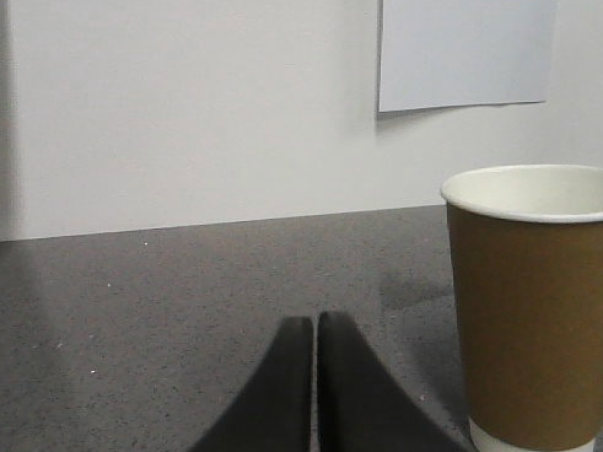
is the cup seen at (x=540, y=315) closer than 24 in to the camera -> Yes
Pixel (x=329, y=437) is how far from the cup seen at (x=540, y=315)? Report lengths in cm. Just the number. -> 18.5
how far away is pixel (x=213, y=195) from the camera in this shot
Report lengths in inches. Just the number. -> 26.5
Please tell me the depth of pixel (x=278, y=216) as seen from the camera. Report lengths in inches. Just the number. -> 27.1
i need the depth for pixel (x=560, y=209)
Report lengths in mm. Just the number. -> 306
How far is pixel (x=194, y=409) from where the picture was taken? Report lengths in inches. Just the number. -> 13.2
